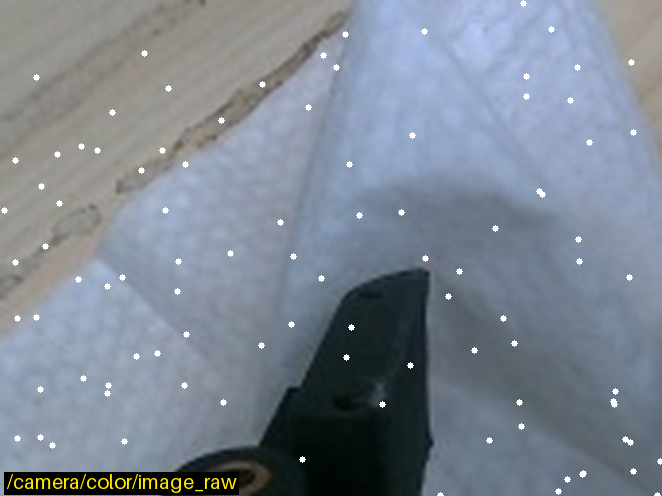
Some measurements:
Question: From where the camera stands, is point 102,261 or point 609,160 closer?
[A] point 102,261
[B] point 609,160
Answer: [B]

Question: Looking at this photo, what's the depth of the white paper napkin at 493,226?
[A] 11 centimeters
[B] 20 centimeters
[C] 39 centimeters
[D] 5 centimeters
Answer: [A]

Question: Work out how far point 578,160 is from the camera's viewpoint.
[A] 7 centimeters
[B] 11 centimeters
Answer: [B]

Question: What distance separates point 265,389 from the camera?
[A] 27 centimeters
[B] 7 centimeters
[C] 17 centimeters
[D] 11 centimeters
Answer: [D]

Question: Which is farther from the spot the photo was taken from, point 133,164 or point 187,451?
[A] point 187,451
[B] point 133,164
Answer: [B]

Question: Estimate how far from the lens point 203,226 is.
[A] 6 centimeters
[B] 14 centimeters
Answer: [B]

